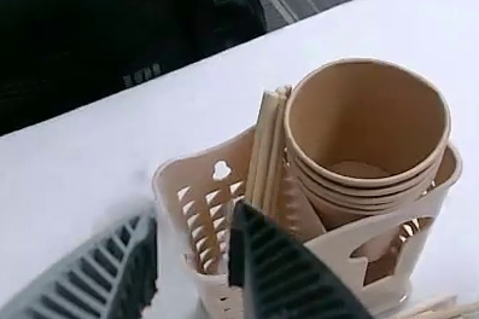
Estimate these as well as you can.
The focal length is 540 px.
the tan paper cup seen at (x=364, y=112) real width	7cm
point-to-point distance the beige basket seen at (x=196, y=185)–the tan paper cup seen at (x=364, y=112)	10cm
